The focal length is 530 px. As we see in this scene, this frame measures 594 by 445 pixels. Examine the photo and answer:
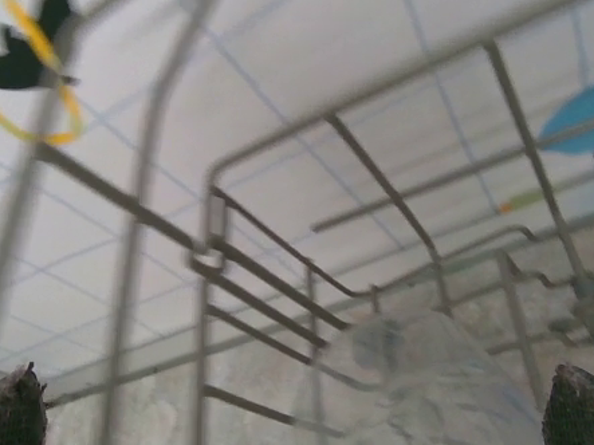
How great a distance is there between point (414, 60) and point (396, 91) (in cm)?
2.1

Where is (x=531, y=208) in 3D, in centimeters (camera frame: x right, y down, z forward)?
(14.8, -0.9, 33.3)

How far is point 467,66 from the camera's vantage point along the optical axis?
0.256m

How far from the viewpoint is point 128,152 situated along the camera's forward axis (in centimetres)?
28.5

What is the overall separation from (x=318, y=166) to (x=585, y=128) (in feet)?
0.470

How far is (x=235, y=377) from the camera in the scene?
0.376 meters

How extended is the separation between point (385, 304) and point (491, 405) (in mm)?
175

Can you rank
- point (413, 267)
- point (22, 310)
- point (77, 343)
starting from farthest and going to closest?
point (77, 343) > point (22, 310) > point (413, 267)

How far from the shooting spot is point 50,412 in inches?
18.65

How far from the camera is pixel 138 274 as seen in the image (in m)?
0.384

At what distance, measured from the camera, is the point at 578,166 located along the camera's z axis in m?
0.319

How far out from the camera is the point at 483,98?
273mm

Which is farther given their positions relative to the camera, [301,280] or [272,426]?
[301,280]

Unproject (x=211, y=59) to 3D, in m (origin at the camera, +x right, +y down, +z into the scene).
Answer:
(-0.040, -0.076, 0.242)

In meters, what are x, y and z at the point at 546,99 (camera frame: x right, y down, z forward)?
(0.131, -0.065, 0.277)

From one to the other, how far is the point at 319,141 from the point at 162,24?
10.4 centimetres

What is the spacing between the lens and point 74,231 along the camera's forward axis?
338 mm

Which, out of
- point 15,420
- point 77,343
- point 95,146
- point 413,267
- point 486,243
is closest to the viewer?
point 15,420

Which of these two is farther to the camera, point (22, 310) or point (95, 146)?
point (22, 310)

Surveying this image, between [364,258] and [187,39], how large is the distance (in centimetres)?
20.9

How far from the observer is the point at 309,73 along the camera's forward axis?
0.829 feet

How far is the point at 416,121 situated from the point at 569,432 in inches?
8.46

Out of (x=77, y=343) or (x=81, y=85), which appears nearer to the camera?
(x=81, y=85)
